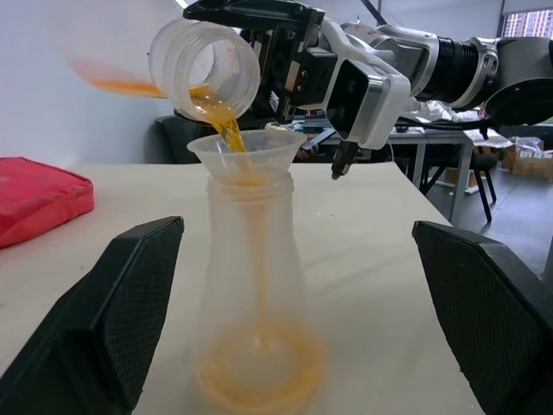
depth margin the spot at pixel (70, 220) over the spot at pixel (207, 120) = 13.1 in
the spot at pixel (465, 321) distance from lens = 2.9 in
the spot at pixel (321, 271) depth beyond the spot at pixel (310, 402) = 5.9 in
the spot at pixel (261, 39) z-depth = 8.3 in
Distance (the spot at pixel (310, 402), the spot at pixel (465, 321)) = 6.0 in
